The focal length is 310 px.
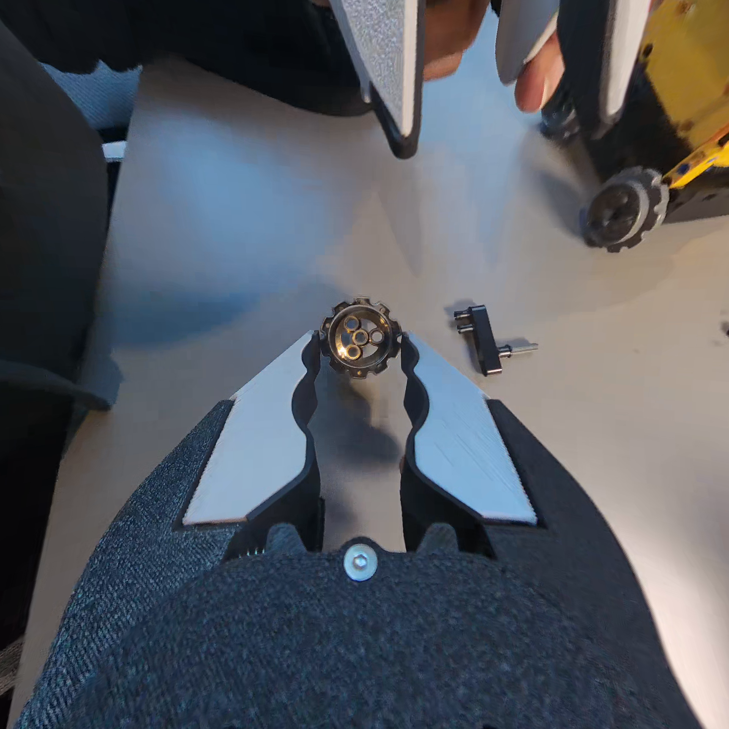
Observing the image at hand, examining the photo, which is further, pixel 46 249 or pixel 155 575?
pixel 46 249

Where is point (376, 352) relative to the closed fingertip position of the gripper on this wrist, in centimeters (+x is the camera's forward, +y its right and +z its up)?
(-0.9, 0.6, -0.9)

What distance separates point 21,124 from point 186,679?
23.7cm

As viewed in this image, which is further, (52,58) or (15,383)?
(52,58)

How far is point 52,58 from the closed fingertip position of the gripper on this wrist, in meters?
0.32

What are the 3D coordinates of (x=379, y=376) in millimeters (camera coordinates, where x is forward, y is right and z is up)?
(165, 8, -7)

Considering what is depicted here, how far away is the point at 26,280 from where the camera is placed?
143 mm

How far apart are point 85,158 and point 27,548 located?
215 mm

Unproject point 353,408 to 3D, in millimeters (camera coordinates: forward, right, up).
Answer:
(162, -6, -23)

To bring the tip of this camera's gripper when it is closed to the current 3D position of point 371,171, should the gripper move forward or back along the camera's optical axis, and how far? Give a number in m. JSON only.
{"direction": "forward", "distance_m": 0.041}

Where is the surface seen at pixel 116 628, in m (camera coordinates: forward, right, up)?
(0.047, -0.038, -0.041)

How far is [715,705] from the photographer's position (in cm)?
13.1

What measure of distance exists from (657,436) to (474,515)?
0.513 feet

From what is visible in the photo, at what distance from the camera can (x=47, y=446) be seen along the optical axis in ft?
0.51

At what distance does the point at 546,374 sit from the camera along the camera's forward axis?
163mm

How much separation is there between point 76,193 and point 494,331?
0.24 meters

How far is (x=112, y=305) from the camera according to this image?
177 mm

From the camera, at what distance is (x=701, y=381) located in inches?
6.33

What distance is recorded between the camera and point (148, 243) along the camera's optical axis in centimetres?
18.6

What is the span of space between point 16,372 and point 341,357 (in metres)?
0.14

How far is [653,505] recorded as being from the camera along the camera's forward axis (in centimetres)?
14.8

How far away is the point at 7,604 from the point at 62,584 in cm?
3.6

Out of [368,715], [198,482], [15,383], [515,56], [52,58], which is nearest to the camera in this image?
[368,715]

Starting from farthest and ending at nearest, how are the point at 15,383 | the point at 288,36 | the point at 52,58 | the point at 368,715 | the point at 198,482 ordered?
the point at 52,58, the point at 288,36, the point at 15,383, the point at 198,482, the point at 368,715

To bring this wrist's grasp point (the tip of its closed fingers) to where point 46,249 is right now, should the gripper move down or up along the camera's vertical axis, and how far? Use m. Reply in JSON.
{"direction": "up", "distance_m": 0.043}

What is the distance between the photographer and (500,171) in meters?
0.19

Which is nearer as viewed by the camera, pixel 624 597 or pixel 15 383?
pixel 624 597
